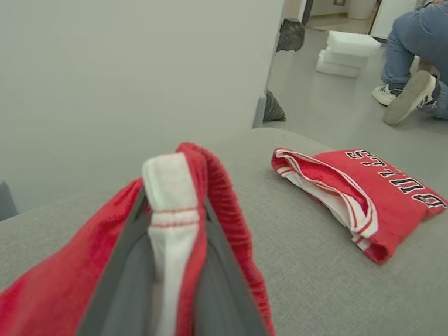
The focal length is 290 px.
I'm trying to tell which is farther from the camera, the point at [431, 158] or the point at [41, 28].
The point at [431, 158]
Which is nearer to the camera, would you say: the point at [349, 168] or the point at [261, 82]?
The point at [349, 168]
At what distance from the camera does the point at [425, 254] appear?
~39.2 cm
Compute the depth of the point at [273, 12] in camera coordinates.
~97.5 cm
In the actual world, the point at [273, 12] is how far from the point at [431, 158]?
~115.2 cm
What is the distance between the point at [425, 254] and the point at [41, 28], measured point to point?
~69.7 cm
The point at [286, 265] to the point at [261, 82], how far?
~89.4 cm
